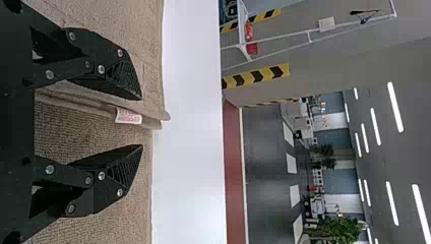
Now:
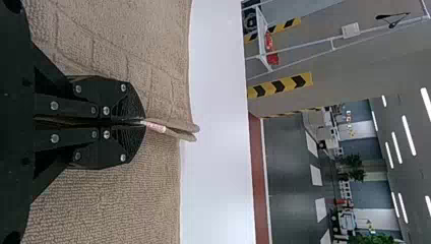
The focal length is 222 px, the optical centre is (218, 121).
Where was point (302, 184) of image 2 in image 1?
[278, 172]
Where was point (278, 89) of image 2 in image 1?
[256, 79]
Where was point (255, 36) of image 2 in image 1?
[236, 24]
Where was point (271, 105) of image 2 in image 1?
[250, 94]
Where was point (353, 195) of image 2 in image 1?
[324, 182]
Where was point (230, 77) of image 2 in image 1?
[204, 64]
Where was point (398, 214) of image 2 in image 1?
[363, 198]
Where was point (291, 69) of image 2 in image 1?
[269, 60]
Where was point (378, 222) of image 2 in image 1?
[345, 206]
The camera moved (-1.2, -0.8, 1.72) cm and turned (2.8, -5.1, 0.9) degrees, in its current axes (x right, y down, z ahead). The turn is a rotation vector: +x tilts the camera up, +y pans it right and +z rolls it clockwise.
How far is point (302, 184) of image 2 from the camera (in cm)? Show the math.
In image 1: (278, 172)
Lens distortion: small
Corrected for the turn = (278, 172) rotated by (-2.8, 5.1, -0.9) degrees = (302, 184)
Disparity in x = 302 − 302 = 0 px, too small to triangulate
Depth ≈ 481.3 cm
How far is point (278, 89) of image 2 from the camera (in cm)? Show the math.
In image 1: (256, 79)
Lens distortion: small
Corrected for the turn = (256, 79) rotated by (-2.8, 5.1, -0.9) degrees = (276, 89)
Disparity in x = 276 − 278 = -2 px, too small to triangulate
Depth ≈ 212.7 cm
